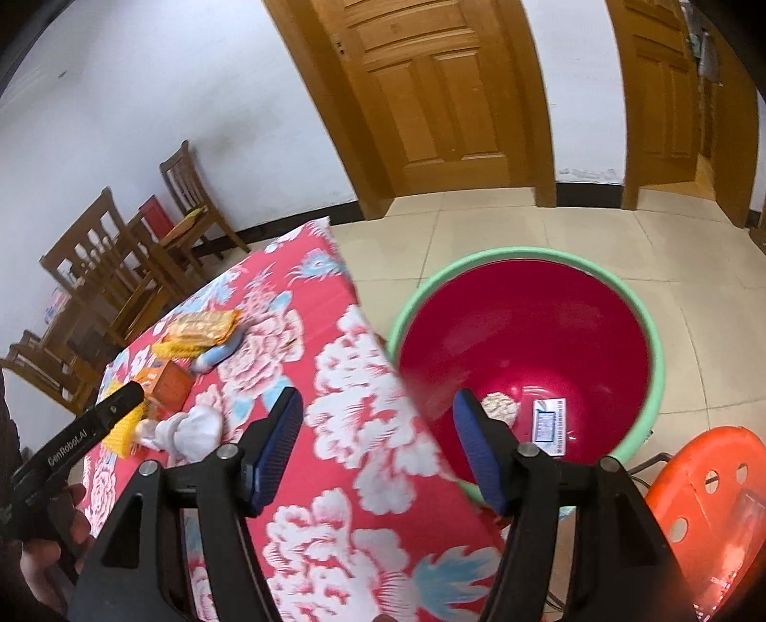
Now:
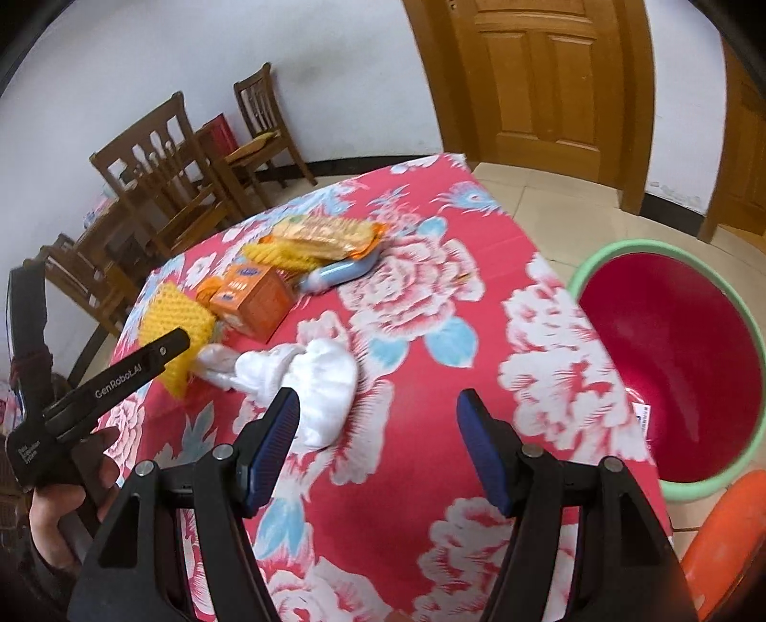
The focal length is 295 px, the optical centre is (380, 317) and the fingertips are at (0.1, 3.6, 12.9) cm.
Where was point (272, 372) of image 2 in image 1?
[167, 432]
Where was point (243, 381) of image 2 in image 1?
[159, 440]
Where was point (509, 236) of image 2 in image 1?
[332, 296]
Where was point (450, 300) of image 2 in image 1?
[280, 363]
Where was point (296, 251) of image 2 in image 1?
[184, 345]
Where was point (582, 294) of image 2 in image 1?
[410, 327]
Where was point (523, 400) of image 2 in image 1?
[321, 432]
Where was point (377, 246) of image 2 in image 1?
[235, 329]
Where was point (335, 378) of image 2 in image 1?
[205, 432]
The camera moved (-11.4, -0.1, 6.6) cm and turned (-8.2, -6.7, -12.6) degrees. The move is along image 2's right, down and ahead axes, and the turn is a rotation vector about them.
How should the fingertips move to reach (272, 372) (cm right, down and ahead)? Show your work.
In image 1: (167, 432)
Lens distortion: too large to triangulate
Depth by eye: about 15.5 cm
Right of the camera: about -6.1 cm
Down from the camera: about 3.1 cm
Offset = (right, down, depth) - fingertips = (-6.1, 3.1, 15.5) - (0.1, 3.6, 12.9) = (-6.2, -0.5, 2.6) cm
If I closed now, would that point be between the fingertips? no
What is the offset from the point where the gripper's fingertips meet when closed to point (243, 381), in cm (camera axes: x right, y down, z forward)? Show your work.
In image 1: (159, 440)
Lens distortion: too large to triangulate
Depth by eye: about 17.0 cm
Right of the camera: about -8.7 cm
Down from the camera: about 4.1 cm
Offset = (right, down, depth) - fingertips = (-8.7, 4.1, 17.0) - (0.1, 3.6, 12.9) = (-8.8, 0.5, 4.1) cm
If I closed now, would that point be between the fingertips? no
